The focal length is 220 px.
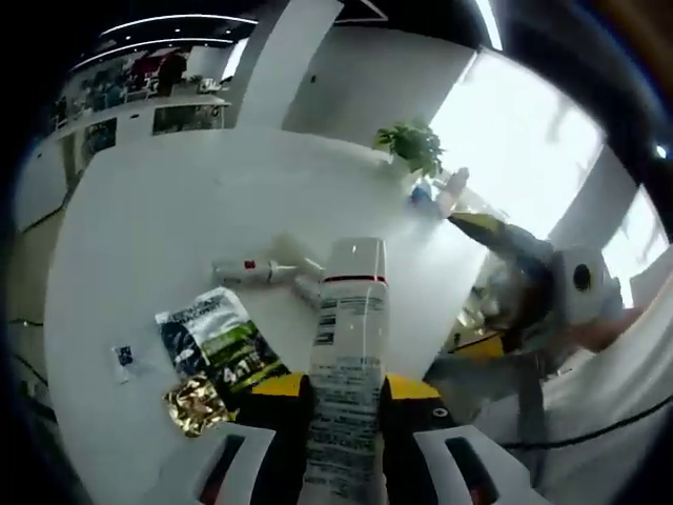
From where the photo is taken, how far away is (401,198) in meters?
0.86

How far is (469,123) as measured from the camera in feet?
5.37

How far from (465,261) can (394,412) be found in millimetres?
746

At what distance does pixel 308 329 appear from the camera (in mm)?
291

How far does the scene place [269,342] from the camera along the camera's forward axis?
255 mm

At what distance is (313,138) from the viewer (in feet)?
3.56

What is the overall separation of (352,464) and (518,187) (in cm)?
247.3

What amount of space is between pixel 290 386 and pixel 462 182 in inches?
41.31

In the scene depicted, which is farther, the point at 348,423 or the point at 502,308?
the point at 502,308

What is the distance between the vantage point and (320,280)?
1.049 ft

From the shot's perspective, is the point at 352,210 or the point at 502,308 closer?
the point at 502,308

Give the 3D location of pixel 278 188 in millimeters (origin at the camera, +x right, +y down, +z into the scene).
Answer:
(-176, -216, 519)

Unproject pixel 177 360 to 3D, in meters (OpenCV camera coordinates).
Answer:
(-0.192, 0.097, 0.183)

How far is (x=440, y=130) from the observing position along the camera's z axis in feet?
6.09

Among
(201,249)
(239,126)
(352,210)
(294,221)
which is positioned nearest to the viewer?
(201,249)

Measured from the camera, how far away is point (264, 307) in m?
0.29

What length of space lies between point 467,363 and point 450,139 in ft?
7.68

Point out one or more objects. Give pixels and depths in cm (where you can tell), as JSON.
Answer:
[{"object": "tall white spray bottle", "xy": [347, 358], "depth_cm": 10.0}, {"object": "clear bottle", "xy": [452, 187]}, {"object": "small packet", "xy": [123, 358]}, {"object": "white table", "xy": [179, 222], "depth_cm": 31.4}, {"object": "potted plant", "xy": [413, 144], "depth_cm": 92.2}]
